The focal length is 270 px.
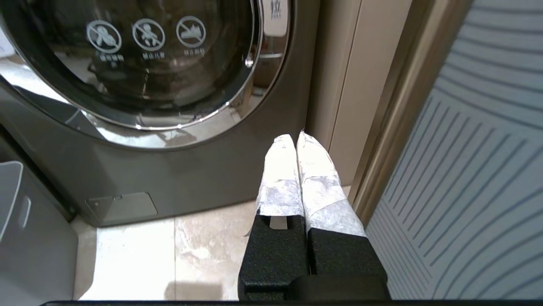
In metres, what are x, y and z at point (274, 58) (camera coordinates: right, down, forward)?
(0.005, -0.202, 0.588)

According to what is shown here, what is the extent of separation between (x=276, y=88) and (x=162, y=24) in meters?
0.270

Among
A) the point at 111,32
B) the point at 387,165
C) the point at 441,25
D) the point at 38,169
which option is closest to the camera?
the point at 441,25

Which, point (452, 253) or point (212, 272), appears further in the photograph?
point (212, 272)

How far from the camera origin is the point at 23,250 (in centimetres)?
54.7

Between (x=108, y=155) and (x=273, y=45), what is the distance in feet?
1.516

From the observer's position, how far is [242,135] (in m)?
0.710

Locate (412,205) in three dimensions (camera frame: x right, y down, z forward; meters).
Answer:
(0.186, 0.071, 0.363)

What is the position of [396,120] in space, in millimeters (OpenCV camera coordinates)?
(155, -41, 341)

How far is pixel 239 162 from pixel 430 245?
524 mm

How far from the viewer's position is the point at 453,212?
0.307 m

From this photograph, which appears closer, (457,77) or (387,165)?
(457,77)

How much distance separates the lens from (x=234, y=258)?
0.779 m

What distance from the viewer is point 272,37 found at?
555 millimetres

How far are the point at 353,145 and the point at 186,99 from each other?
490 millimetres

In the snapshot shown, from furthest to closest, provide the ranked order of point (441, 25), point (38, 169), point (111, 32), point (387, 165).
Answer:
point (38, 169), point (111, 32), point (387, 165), point (441, 25)

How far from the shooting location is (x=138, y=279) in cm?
73.0

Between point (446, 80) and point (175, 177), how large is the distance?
65.5cm

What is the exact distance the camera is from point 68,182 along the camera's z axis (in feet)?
2.256

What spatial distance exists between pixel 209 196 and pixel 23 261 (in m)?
0.426

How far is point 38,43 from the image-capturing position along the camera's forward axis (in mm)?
468

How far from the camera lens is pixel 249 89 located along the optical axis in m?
0.618

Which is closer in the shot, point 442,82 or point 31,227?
point 442,82
